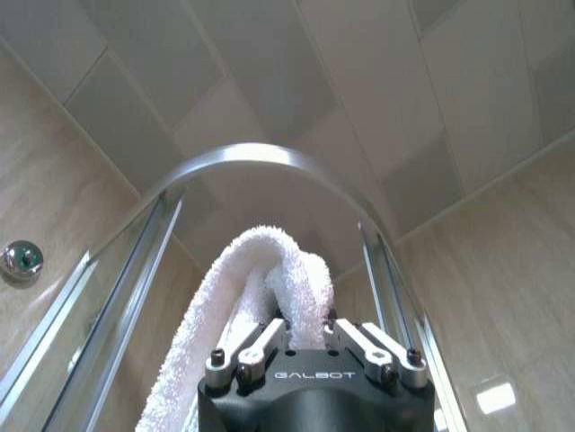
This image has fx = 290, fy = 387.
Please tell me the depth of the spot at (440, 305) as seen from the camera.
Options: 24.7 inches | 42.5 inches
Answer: 42.5 inches
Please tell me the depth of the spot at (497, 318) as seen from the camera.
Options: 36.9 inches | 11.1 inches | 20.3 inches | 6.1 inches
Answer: 36.9 inches
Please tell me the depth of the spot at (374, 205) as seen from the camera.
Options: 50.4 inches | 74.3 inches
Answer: 50.4 inches
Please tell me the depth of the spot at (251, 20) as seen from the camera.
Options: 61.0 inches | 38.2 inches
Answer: 38.2 inches
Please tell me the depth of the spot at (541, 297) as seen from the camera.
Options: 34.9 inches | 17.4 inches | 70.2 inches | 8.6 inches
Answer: 34.9 inches
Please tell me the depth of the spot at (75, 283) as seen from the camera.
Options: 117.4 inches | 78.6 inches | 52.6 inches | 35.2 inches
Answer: 35.2 inches
